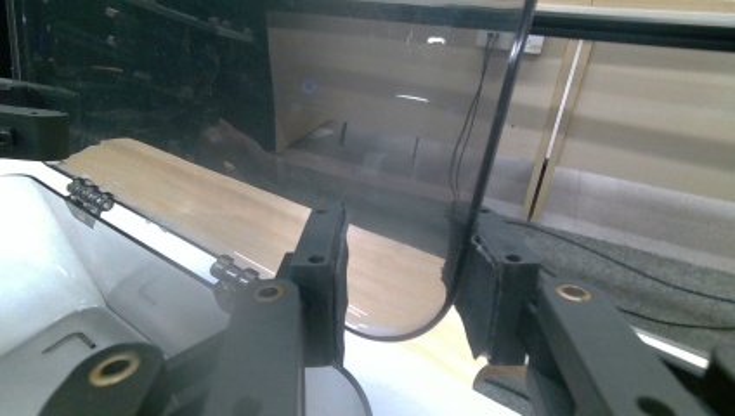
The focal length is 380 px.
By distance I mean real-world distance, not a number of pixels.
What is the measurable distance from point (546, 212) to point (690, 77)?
2.013 ft

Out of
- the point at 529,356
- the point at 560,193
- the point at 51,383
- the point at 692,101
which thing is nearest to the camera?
the point at 529,356

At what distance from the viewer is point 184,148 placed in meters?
0.166

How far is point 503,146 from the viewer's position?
126.5 centimetres

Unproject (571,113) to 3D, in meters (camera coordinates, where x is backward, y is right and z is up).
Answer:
(-1.117, 0.609, 0.279)

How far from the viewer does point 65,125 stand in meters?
0.180

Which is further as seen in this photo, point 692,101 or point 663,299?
point 663,299

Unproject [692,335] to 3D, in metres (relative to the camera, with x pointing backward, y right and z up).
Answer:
(-1.009, 0.879, -0.346)

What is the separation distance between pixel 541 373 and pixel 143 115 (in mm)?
190

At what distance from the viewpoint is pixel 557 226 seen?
4.600 feet

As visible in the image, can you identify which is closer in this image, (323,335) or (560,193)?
(323,335)

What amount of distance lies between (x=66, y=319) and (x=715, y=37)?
36.05 inches

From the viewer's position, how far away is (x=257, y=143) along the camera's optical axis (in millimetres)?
132

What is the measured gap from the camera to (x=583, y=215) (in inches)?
55.12

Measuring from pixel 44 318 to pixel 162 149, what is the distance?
15.0 cm

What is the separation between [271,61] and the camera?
11.8 cm

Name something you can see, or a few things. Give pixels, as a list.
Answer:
- lid [347, 113]

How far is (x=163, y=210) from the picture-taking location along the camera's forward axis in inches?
6.90
